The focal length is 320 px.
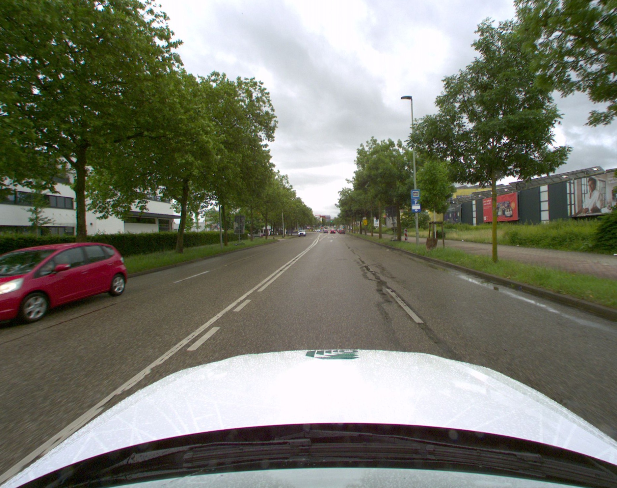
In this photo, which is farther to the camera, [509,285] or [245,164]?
[245,164]

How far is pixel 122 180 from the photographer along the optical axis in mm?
20879

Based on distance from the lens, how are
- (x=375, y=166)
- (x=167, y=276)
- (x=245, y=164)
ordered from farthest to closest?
(x=375, y=166) → (x=245, y=164) → (x=167, y=276)

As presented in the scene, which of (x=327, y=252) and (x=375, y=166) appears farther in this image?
(x=375, y=166)

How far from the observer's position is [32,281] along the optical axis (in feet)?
23.1

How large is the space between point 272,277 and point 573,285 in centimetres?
792

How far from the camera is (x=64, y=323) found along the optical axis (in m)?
6.35

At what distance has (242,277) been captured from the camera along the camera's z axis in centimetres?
1091

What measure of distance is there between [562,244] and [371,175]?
13.6 m

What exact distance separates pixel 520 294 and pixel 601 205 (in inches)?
1018

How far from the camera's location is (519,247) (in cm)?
1670

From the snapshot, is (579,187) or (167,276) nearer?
(167,276)

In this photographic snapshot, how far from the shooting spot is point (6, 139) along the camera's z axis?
9.62 m

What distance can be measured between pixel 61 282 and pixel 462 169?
1344 cm

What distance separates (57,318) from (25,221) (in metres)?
34.8

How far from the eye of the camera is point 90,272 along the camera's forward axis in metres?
8.18

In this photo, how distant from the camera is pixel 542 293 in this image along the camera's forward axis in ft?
22.7

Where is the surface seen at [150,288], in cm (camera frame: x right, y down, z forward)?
(-470, 131, 998)

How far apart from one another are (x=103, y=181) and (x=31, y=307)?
16067mm

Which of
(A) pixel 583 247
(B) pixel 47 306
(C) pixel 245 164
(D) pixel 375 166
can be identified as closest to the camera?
(B) pixel 47 306

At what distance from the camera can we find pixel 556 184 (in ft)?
97.1

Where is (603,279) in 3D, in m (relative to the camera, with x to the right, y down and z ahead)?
(6.54, 0.77, 6.74)

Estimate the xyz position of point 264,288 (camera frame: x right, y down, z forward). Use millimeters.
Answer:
(-1119, 1141, 8527)
